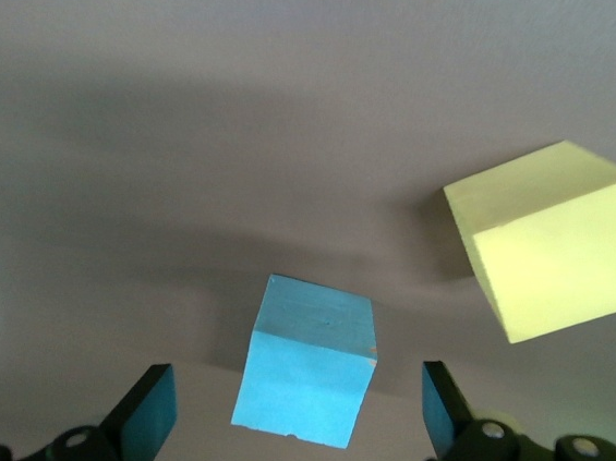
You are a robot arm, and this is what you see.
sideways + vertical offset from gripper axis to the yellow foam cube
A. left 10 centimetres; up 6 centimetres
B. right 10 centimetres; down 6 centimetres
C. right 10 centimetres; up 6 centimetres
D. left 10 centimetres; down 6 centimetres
C
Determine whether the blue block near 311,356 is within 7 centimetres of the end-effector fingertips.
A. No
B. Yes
B
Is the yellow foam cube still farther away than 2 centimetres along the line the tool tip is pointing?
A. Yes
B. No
B
